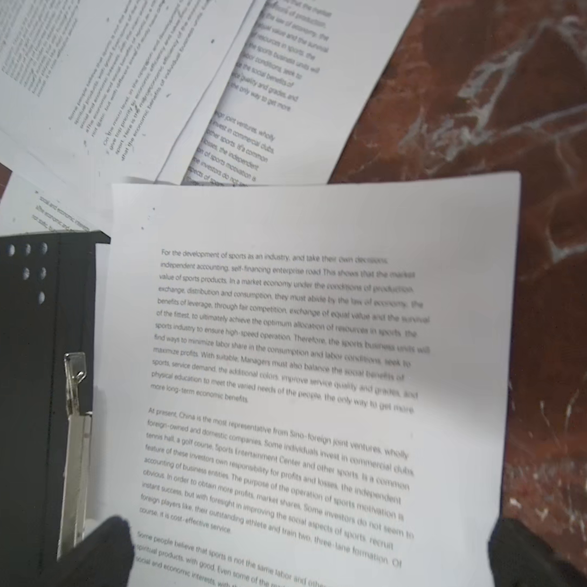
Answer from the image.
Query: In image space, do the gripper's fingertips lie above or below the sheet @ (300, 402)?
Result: Below
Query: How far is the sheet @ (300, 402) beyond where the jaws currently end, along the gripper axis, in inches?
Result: About 3.3 inches
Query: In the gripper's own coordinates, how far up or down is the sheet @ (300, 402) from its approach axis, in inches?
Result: Down: 1.0 inches
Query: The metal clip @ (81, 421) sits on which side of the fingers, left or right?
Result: Left
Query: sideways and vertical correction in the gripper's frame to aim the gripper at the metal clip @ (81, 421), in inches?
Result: Left: 5.0 inches, down: 2.1 inches
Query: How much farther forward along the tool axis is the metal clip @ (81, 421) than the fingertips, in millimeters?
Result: About 104 millimeters
